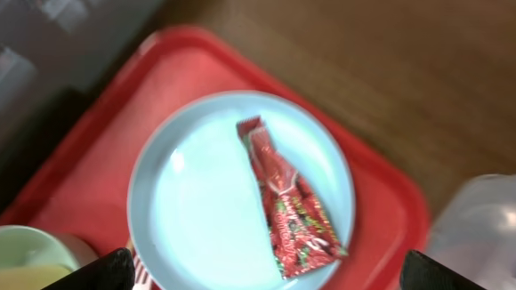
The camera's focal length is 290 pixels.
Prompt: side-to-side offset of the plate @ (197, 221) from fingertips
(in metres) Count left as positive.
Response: +0.061

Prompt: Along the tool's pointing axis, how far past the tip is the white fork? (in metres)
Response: 0.105

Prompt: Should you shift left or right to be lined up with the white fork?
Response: left

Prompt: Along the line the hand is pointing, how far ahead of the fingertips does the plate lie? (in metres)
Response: 0.132

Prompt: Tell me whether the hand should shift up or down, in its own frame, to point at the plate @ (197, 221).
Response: down

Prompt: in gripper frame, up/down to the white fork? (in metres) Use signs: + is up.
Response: -0.126

